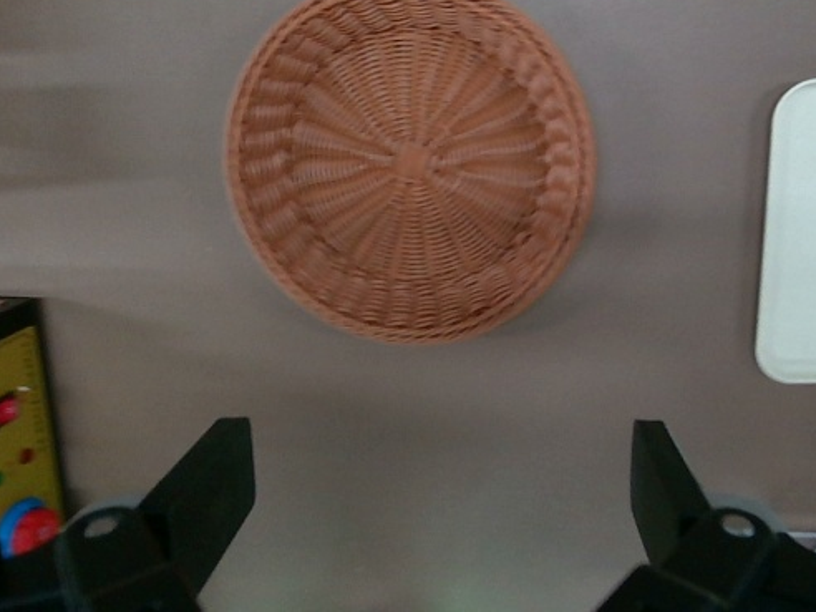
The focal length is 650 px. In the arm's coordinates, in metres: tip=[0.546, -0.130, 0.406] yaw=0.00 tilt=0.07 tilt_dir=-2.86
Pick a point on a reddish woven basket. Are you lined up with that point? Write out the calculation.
Reddish woven basket: at (412, 146)
Where the gripper would land: (507, 200)
Gap right in the image: about -0.080 m
Gap up in the image: about 0.045 m
Image right, in the arm's axes = (cos(yaw), sin(yaw)) = (cos(0.00), sin(0.00)) = (1.000, 0.000)
Image up, in the arm's axes = (-sin(yaw), cos(yaw)) = (0.000, 1.000)
Move = gap right * image right + gap up * image up = -0.080 * (1.000, 0.000) + 0.045 * (0.000, 1.000) = (-0.080, 0.045) m
Target = tip + move = (0.546, -0.130) + (-0.080, 0.045) = (0.466, -0.085) m
Length of the move = sqrt((-0.080)^2 + 0.045^2) = 0.092 m
Lined up (within 0.02 m)? 0.092 >= 0.02, so no
